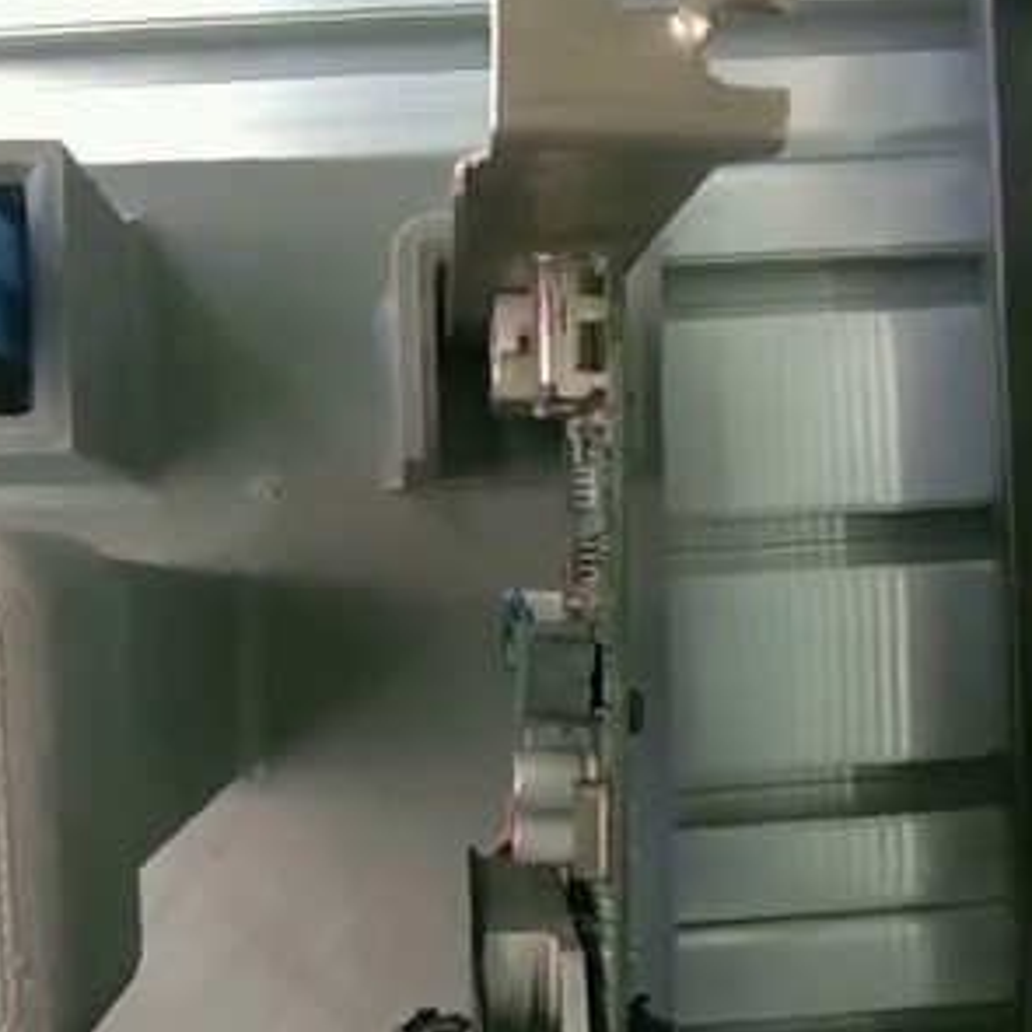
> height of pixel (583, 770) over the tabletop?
3.0 in.
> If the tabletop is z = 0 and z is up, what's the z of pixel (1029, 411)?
0.7 in.
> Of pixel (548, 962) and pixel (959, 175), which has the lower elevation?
Pixel (959, 175).
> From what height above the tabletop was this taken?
8.3 in.
